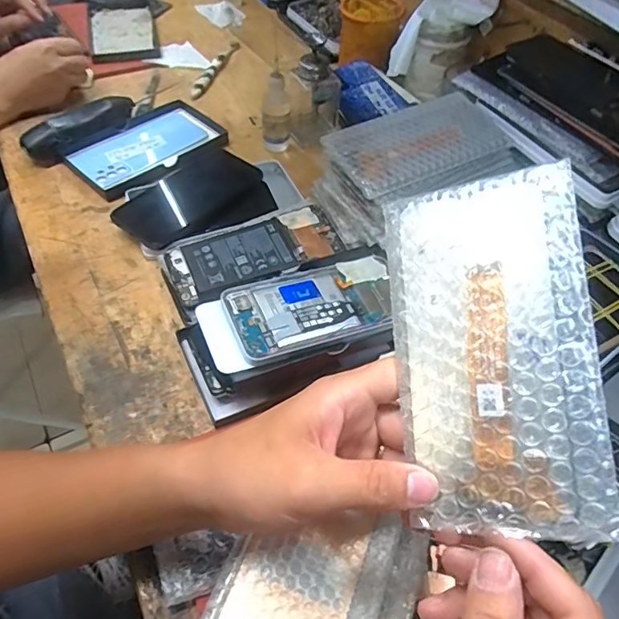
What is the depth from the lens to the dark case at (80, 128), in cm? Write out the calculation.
Opposite edges: (28, 156), (127, 97)
Actual size parallel to the image plane ≈ 14.2 cm
Apparent size = sqrt((127 - 28)^2 + (156 - 97)^2) = 115 px
Focal length ≈ 510 px
Distance from the camera = focal length * actual size / apparent size = 510 * 14.2 / 115 = 63.0 cm
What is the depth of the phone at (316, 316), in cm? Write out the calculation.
Opposite edges: (235, 329), (389, 289)
Actual size parallel to the image plane ≈ 13.5 cm
Apparent size = sqrt((389 - 235)^2 + (329 - 289)^2) = 159 px
Distance from the camera = focal length * actual size / apparent size = 510 * 13.5 / 159 = 43.3 cm
